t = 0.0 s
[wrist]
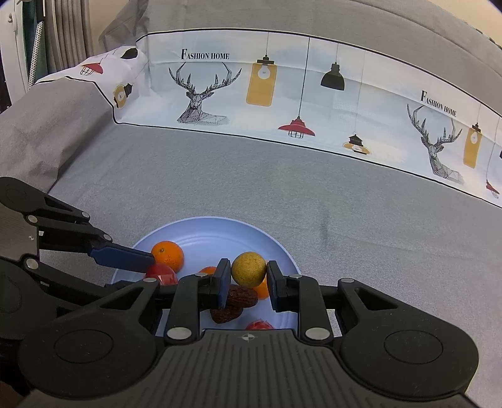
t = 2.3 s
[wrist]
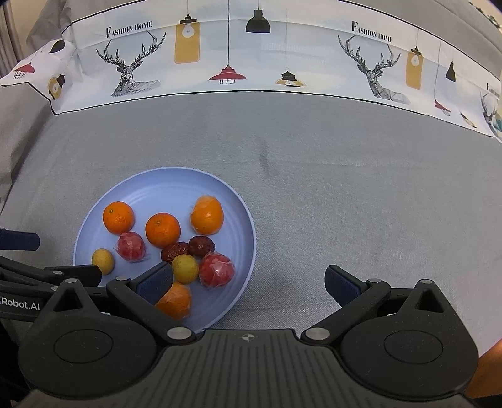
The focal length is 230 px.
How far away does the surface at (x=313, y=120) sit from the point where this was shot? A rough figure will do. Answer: 38 centimetres
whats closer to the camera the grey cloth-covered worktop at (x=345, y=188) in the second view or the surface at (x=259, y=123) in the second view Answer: the grey cloth-covered worktop at (x=345, y=188) in the second view
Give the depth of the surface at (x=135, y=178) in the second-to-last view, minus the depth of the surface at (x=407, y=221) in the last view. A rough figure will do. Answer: 11 centimetres
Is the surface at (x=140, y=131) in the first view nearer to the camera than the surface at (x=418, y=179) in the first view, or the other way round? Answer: the surface at (x=418, y=179) in the first view
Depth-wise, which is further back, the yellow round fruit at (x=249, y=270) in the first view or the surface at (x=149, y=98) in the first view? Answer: the surface at (x=149, y=98) in the first view
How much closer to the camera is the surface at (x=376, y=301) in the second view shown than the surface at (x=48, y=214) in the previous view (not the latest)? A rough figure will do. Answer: 5 centimetres
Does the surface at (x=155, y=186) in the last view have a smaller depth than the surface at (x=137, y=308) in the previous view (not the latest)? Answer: no
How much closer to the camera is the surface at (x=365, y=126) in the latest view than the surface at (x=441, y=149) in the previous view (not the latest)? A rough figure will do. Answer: 7 centimetres
